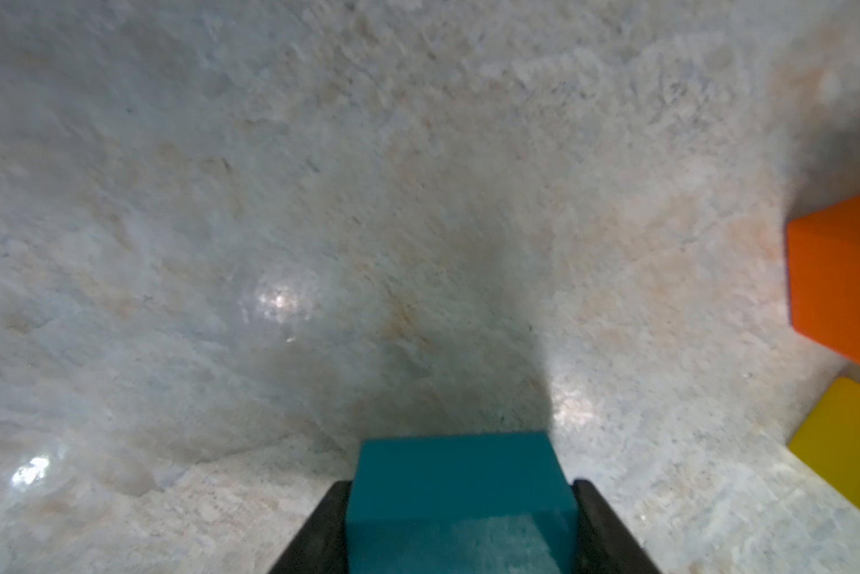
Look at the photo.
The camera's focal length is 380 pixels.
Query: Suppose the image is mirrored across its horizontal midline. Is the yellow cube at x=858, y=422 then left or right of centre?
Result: Right
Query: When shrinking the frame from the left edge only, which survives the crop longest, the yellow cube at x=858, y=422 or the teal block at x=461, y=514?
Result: The yellow cube
